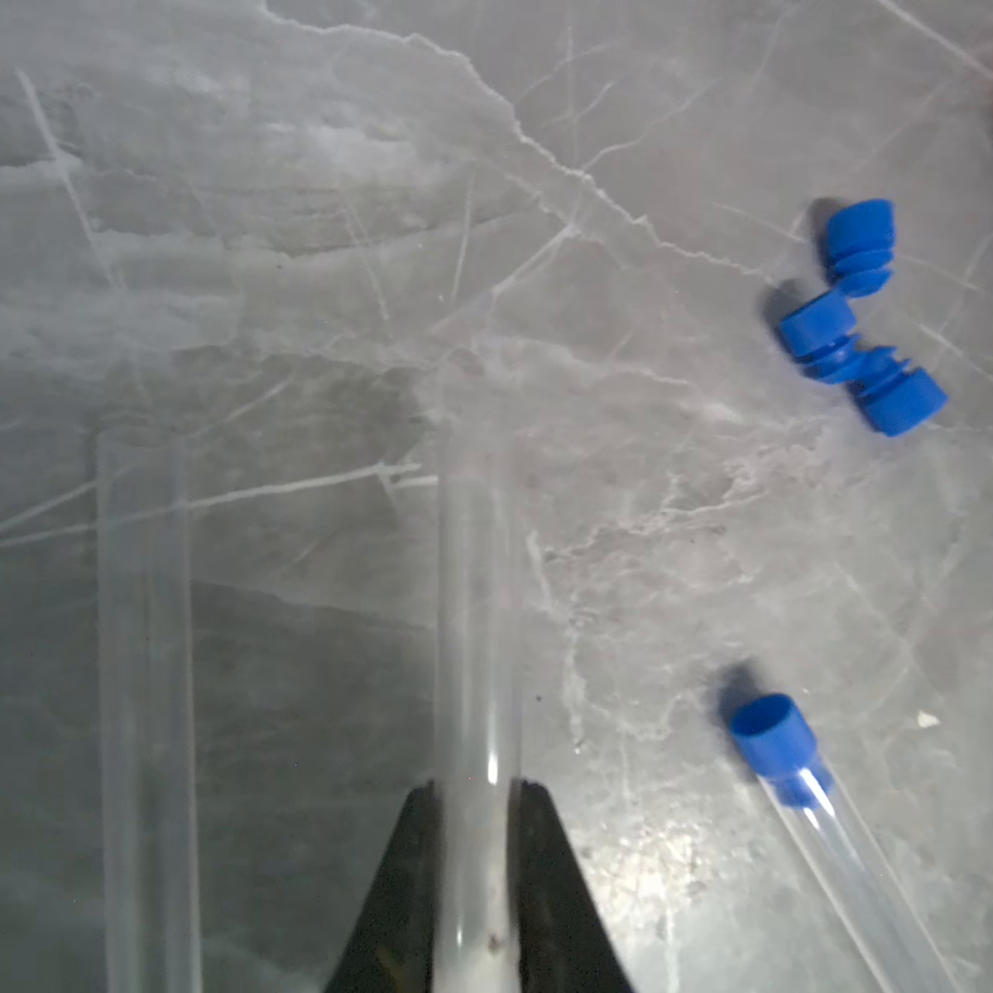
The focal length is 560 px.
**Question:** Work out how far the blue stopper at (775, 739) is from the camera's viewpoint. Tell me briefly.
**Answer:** Close to 120 millimetres.

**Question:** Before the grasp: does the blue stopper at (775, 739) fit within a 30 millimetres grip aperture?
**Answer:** Yes.

